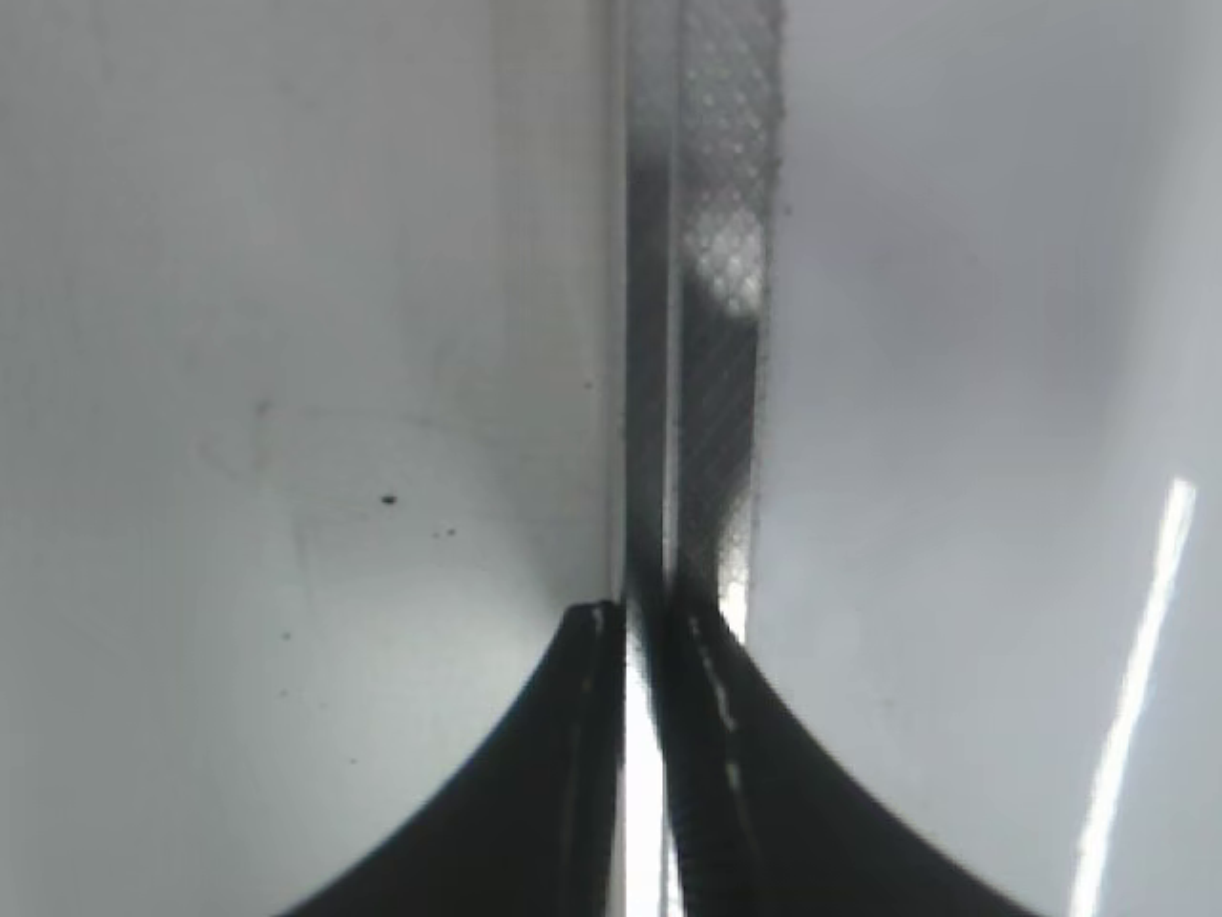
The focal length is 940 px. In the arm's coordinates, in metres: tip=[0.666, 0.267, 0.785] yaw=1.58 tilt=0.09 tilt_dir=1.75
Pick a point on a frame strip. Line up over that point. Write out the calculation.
Frame strip: at (705, 287)
Spot straight below the gripper: (623, 642)
Gap right in the image: about 0.008 m
Gap up in the image: about 0.049 m
Image right, in the arm's axes = (cos(yaw), sin(yaw)) = (cos(1.58), sin(1.58)) = (-0.009, 1.000)
Image up, in the arm's axes = (-sin(yaw), cos(yaw)) = (-1.000, -0.009)
Move = gap right * image right + gap up * image up = 0.008 * (-0.009, 1.000) + 0.049 * (-1.000, -0.009) = (-0.049, 0.008) m
New position = tip + move = (0.666, 0.267) + (-0.049, 0.008) = (0.617, 0.275) m
Distance to move = sqrt((-0.049)^2 + 0.008^2) = 0.050 m
Already lined up (within 0.02 m)? 0.050 >= 0.02, so no
